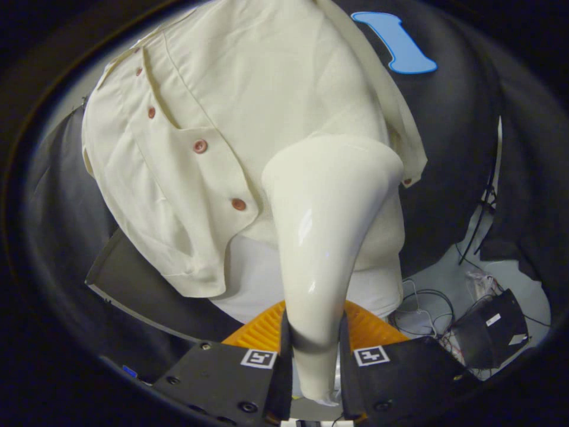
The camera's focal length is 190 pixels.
From where this photo was taken, how far away is the spot at pixel (377, 132)?
[a] 133 mm
[b] 307 mm
[c] 202 mm
[a] 133 mm
What's the camera's distance to the cream shirt located at (217, 118)?
[a] 109 mm
[b] 154 mm
[b] 154 mm
Depth of the cream garment steamer located at (324, 237) from the viewer?
[a] 98 mm
[b] 53 mm
[a] 98 mm
